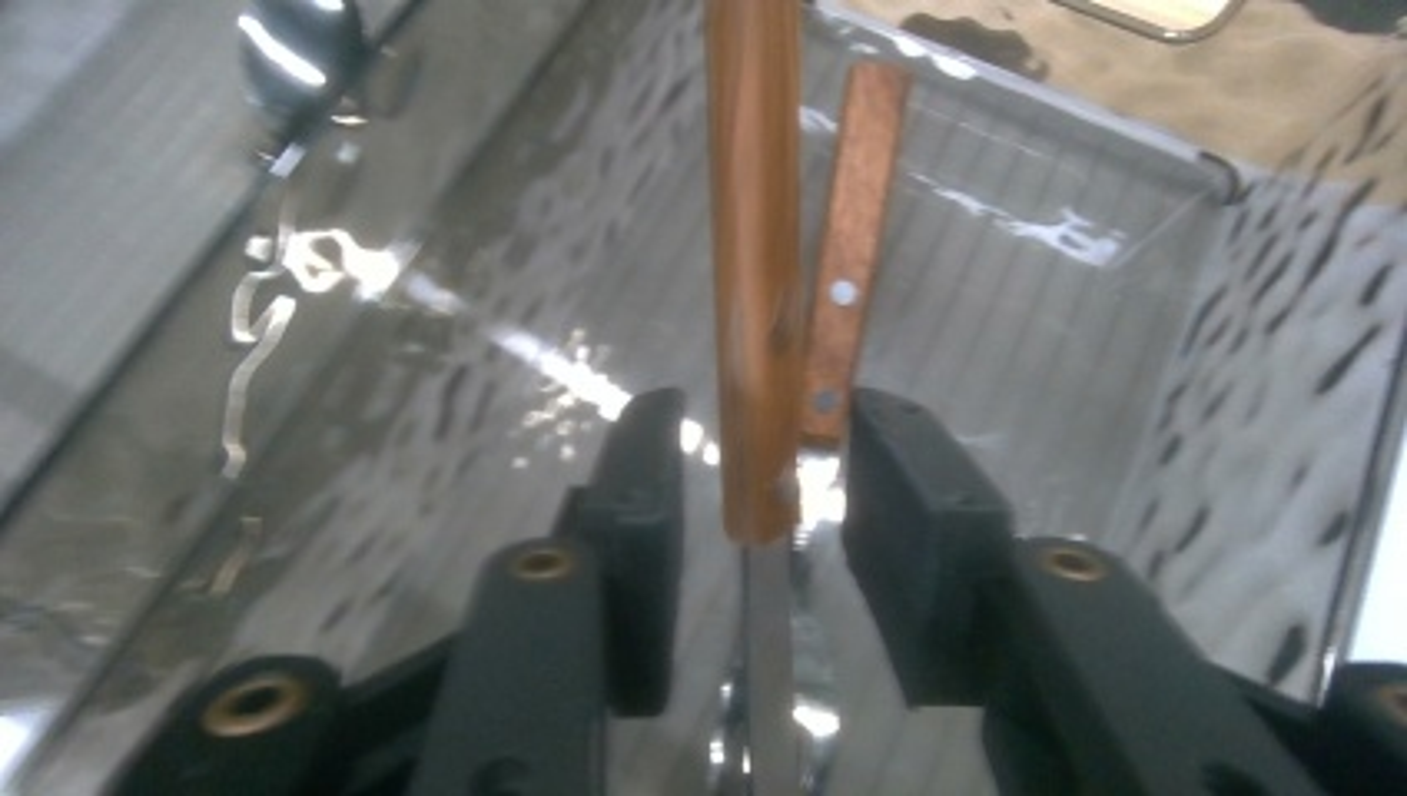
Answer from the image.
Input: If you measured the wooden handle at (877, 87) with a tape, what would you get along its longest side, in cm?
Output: Tip to tip, the wooden handle at (877, 87) measures about 10 cm.
